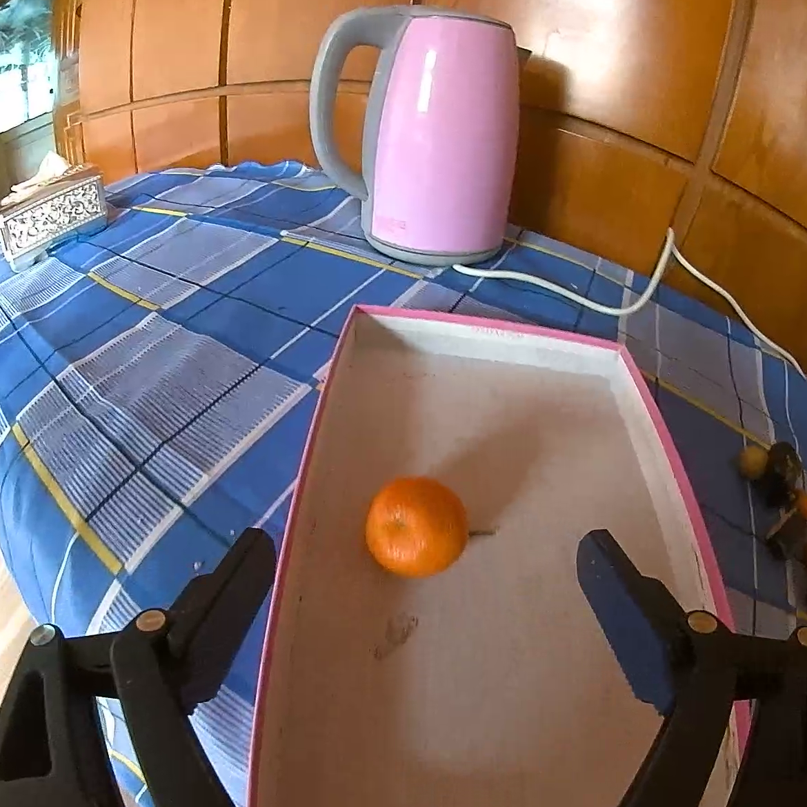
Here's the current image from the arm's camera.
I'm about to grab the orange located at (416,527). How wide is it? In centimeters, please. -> About 4.0 centimeters across.
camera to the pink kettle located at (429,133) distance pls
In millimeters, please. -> 295 millimeters from the camera.
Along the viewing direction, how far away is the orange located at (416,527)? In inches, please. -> I'd say 6.0 inches.
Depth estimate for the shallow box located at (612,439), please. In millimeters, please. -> 244 millimeters.
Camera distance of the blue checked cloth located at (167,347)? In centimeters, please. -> Depth: 26.4 centimeters.
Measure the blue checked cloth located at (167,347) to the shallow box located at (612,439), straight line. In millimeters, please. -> Just about 310 millimeters.
